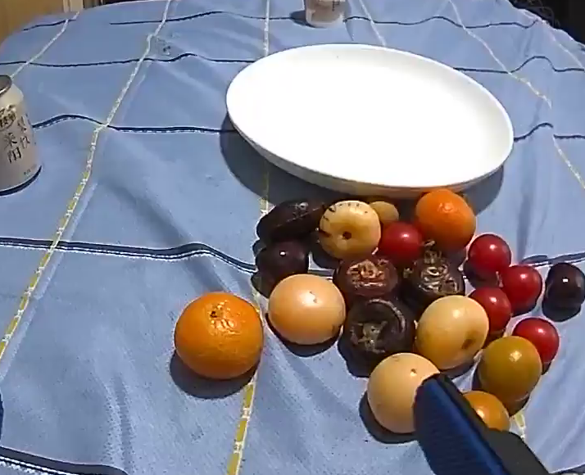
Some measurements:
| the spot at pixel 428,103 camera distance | 485 mm |
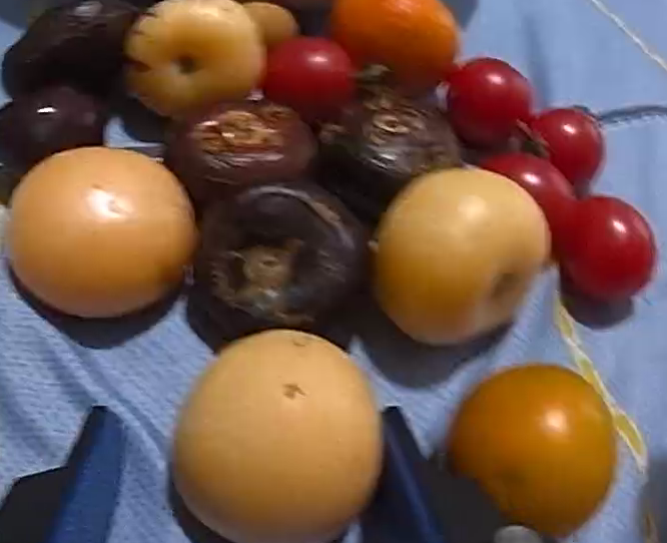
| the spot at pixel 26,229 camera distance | 122 mm |
